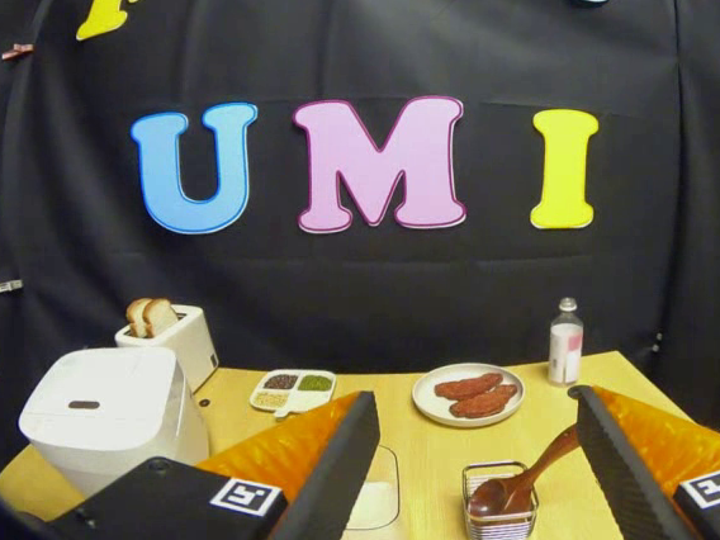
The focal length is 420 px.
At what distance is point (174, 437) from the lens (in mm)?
420

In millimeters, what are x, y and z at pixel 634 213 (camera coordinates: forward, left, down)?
(809, -656, -141)

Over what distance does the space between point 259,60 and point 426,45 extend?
0.37m

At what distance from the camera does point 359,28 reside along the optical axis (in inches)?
28.77

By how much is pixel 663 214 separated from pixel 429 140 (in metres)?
0.64

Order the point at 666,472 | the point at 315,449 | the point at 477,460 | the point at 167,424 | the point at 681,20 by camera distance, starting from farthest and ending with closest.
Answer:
the point at 681,20 → the point at 477,460 → the point at 167,424 → the point at 315,449 → the point at 666,472

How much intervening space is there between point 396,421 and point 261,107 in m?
0.74

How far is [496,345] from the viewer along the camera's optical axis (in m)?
0.91

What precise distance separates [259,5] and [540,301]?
1.02 meters

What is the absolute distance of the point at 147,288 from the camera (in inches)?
35.90

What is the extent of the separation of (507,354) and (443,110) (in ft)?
2.15

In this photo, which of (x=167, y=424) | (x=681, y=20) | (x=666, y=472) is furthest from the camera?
(x=681, y=20)

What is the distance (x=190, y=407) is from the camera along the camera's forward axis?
541 millimetres

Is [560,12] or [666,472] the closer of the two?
[666,472]

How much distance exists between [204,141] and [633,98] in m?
1.02

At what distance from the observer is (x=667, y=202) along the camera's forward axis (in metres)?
0.80

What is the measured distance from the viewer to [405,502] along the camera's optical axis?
45.8 cm

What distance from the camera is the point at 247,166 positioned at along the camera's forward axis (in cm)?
83.3

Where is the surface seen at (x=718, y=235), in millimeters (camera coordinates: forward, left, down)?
(679, -829, -64)

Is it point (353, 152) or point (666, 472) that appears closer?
point (666, 472)

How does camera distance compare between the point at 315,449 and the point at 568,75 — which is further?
the point at 568,75

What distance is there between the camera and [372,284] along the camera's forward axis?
0.89 metres

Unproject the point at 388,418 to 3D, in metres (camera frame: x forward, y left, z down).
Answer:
(0.669, -0.034, 0.295)
